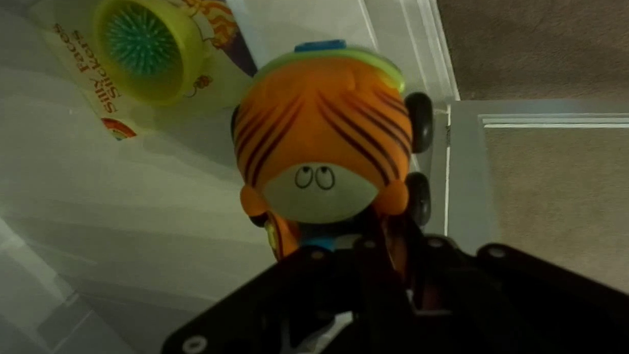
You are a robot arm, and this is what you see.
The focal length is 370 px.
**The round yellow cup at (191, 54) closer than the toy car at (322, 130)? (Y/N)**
N.

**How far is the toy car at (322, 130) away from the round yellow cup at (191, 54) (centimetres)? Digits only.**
10.7

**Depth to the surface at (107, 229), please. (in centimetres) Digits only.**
38.1

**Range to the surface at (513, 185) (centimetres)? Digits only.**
95.7

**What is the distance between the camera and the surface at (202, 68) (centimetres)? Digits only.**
23.5

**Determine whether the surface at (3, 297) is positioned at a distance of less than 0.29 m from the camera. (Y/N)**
N.

